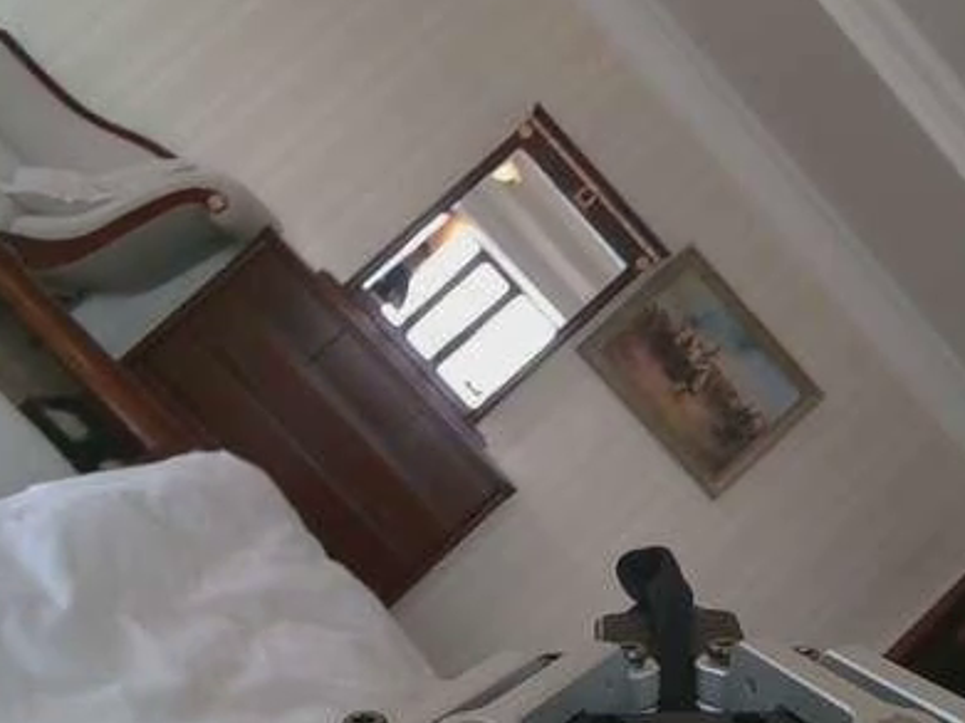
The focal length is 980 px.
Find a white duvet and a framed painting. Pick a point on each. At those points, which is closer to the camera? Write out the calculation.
White duvet: pixel (82, 682), depth ~ 76.3 cm
Framed painting: pixel (686, 355), depth ~ 379.7 cm
Compare the depths: 76.3 < 379.7
Answer: white duvet
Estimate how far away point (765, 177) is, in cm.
383.4
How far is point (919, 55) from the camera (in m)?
2.82
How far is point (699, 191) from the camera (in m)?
3.80
